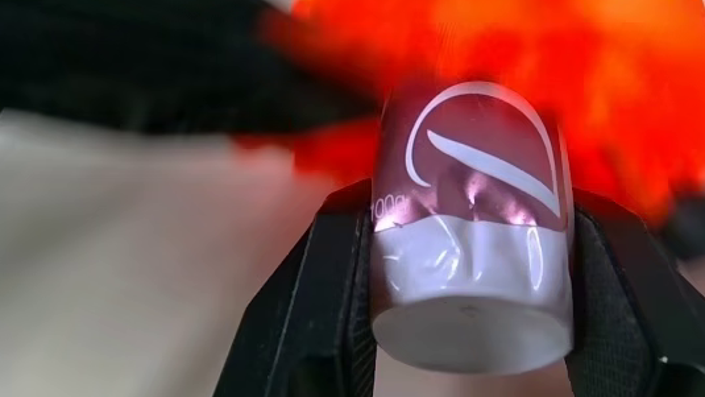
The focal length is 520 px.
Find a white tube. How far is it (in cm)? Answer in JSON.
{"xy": [471, 251], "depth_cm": 6.6}
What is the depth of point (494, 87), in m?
0.083
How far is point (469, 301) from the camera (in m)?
0.065
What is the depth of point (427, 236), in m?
0.068
